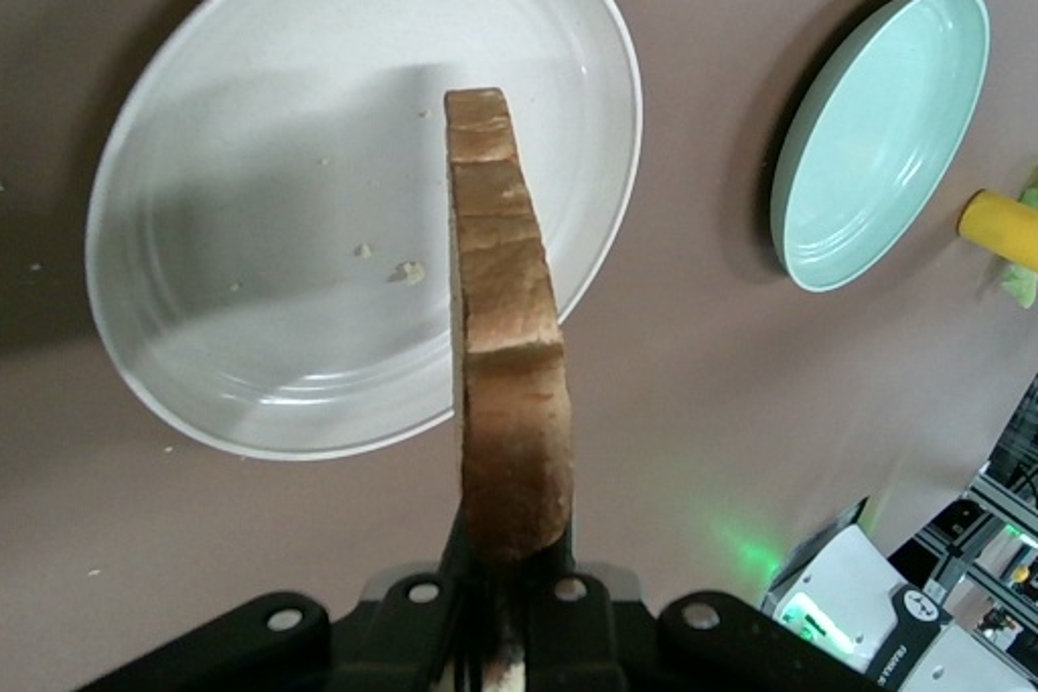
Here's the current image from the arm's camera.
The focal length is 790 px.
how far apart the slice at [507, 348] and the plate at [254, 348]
Roughly 190 millimetres.

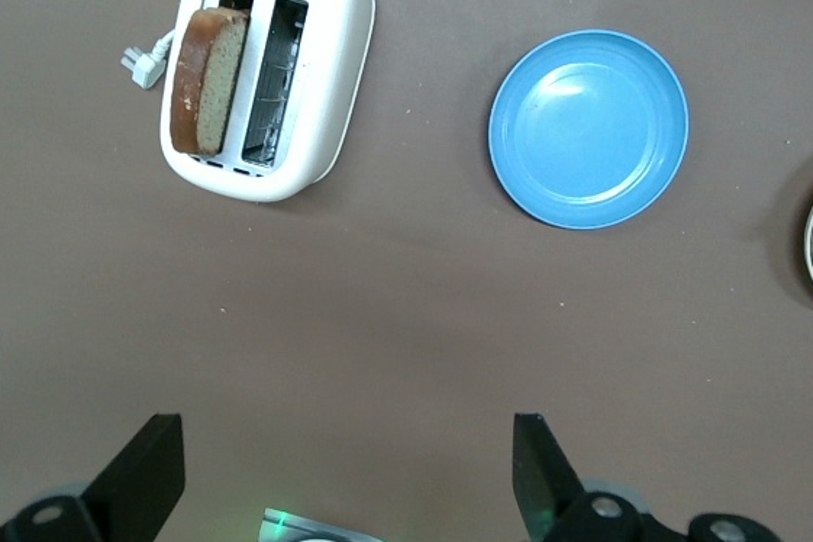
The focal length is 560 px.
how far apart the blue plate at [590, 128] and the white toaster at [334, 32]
Roughly 295 millimetres.

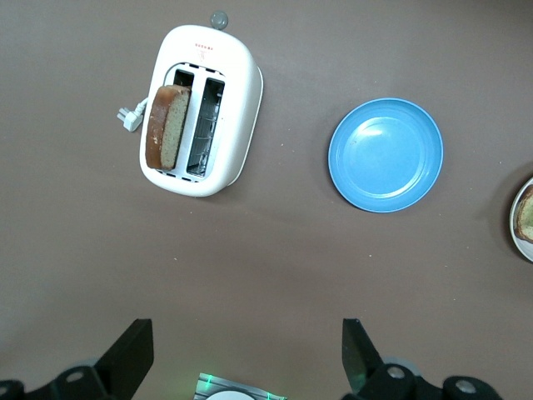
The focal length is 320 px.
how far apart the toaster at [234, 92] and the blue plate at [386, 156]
Roughly 303 millimetres.

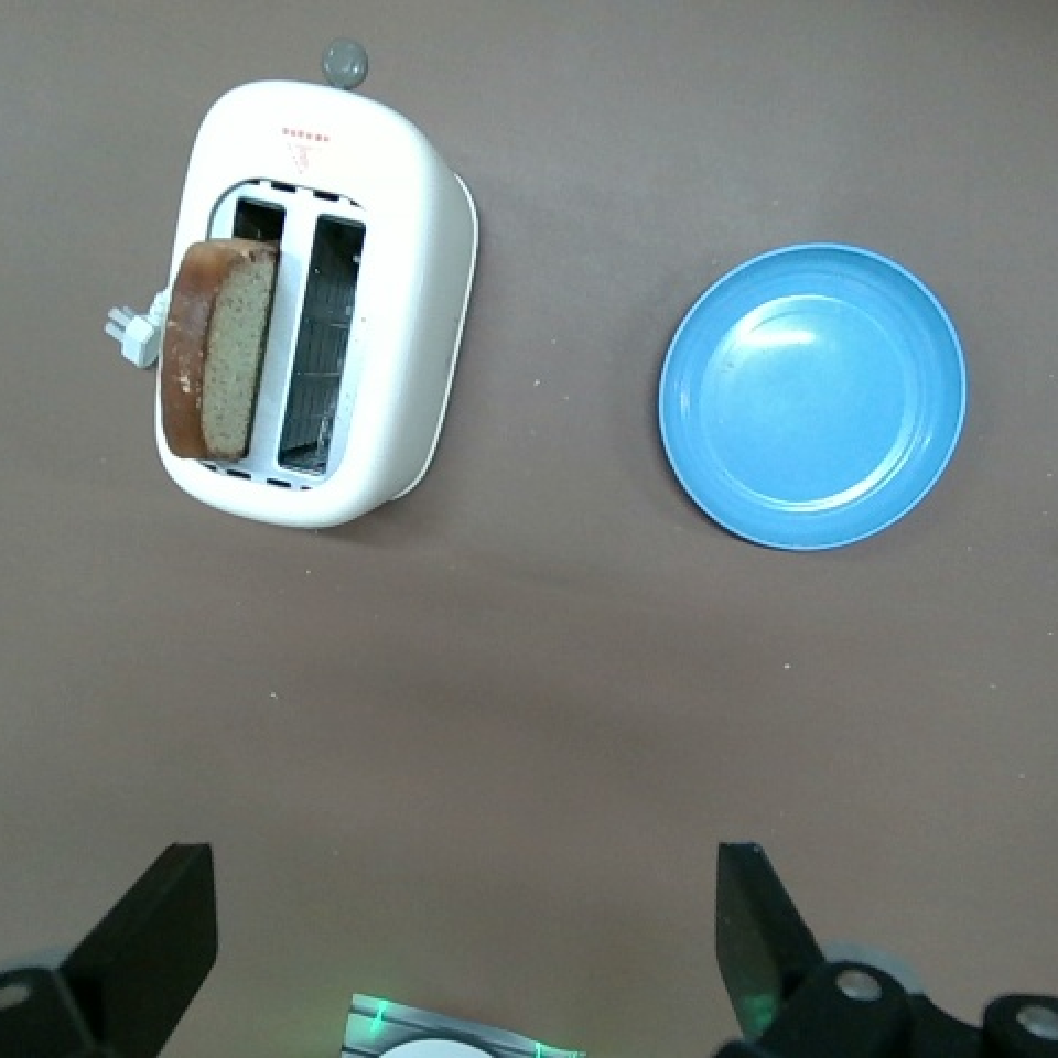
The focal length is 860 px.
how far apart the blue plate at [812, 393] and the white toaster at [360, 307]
Roughly 310 millimetres.

